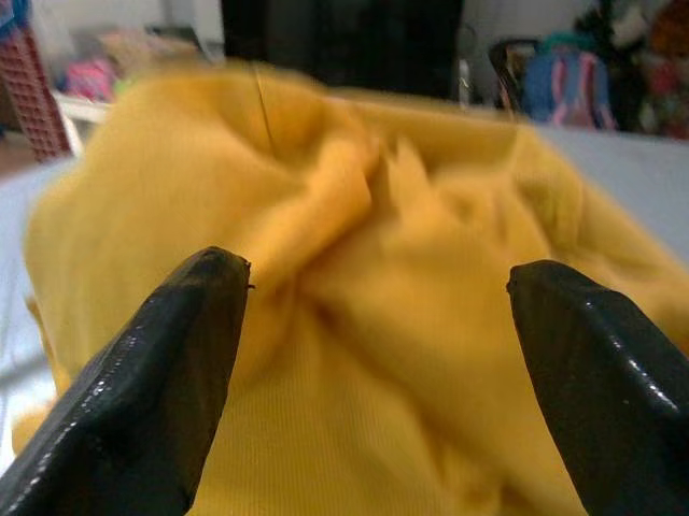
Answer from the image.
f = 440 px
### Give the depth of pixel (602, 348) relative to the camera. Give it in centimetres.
The camera is 6.8 cm from pixel (602, 348).

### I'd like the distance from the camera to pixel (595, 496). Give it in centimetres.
Roughly 7.1 cm from the viewpoint.

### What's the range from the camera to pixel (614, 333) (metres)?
0.068 m from the camera.

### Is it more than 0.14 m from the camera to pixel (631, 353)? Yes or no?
No.

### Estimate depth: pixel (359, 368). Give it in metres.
I'd say 0.119 m.

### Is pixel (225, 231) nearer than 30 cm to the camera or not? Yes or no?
Yes.

